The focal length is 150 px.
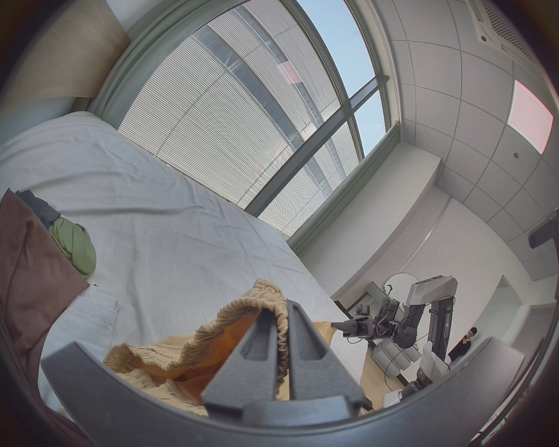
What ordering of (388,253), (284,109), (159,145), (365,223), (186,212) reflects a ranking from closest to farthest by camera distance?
(186,212) < (159,145) < (284,109) < (365,223) < (388,253)

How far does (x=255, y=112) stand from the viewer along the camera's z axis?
3.423 feet

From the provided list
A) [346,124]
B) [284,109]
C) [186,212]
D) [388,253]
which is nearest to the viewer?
[186,212]

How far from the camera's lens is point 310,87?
1118 mm

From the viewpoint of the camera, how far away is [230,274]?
0.514 m

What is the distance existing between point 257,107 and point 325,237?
1831 millimetres

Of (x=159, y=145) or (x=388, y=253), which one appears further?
(x=388, y=253)

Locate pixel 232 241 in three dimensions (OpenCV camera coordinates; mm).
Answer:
(-235, 90, 727)

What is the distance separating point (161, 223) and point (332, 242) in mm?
2050

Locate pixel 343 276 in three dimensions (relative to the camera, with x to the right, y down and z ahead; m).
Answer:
(0.856, 0.700, 1.853)

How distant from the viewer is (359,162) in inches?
80.60

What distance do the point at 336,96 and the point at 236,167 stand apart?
1.364 m

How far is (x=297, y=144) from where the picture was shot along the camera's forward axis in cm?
144.6

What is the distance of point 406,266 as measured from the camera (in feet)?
6.635

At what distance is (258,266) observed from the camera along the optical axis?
0.721m

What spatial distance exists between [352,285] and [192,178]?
8.523 feet

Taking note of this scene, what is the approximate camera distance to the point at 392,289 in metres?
2.014

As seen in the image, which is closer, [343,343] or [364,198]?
[343,343]

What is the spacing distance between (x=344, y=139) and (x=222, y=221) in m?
1.752

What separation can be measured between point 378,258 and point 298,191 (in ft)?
5.637

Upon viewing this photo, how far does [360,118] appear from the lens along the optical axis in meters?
1.580

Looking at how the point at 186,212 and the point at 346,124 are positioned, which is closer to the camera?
the point at 186,212

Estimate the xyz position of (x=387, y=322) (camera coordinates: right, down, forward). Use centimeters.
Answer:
(29.5, 26.9, 31.3)
